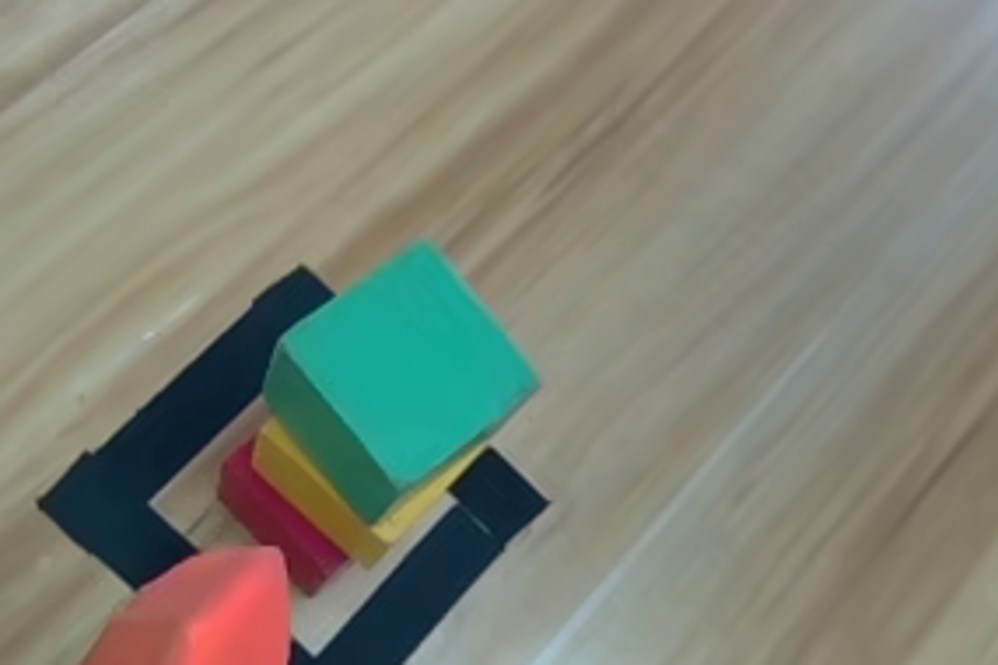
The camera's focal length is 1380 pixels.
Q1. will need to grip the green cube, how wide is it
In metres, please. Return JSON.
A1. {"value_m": 0.051}

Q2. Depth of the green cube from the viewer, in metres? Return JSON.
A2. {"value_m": 0.286}

